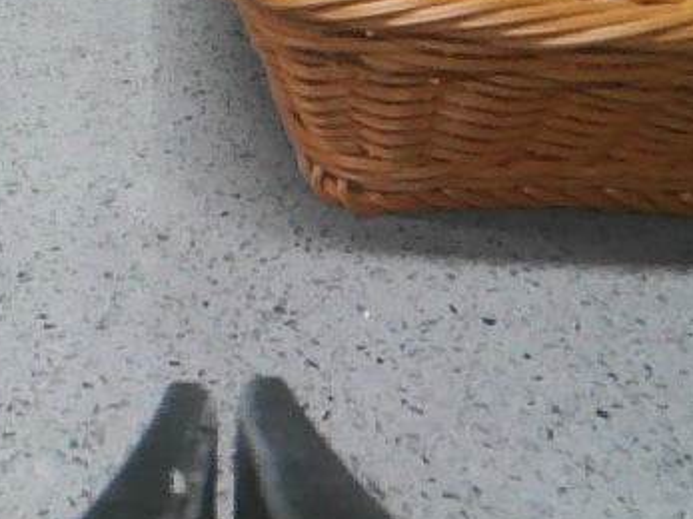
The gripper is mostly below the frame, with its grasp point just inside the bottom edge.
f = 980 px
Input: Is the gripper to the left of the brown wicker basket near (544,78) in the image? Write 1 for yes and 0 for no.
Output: 1
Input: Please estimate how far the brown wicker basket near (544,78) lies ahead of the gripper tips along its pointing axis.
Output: Around 9.3 cm to go.
